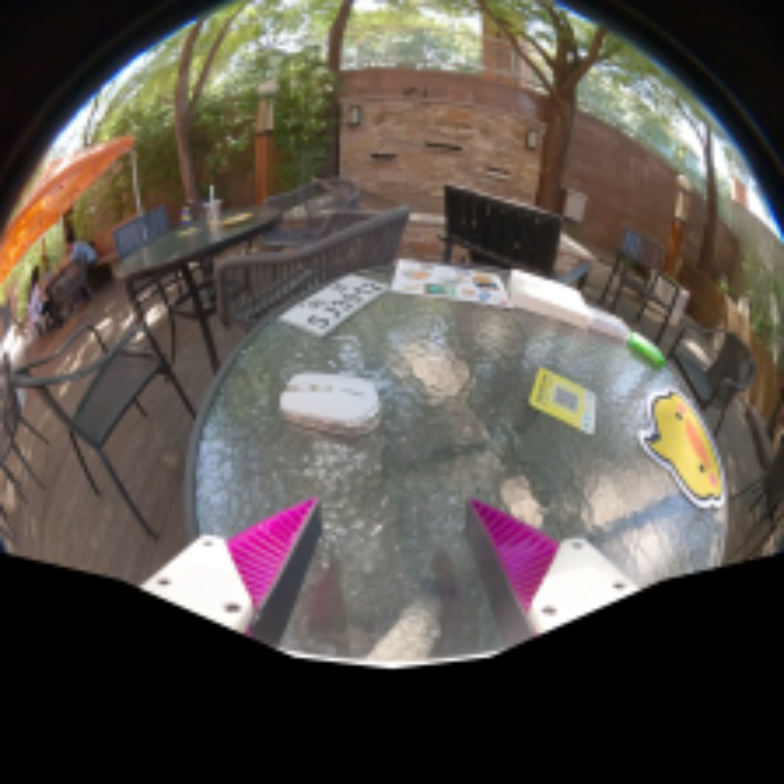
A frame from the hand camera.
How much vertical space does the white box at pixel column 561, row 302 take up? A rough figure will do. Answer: ~3 centimeters
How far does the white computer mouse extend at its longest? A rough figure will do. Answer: ~9 centimeters
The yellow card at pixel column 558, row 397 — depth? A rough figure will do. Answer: ~33 centimeters
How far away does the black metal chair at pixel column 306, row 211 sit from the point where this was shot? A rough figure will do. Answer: ~193 centimeters
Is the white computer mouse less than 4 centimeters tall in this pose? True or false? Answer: true
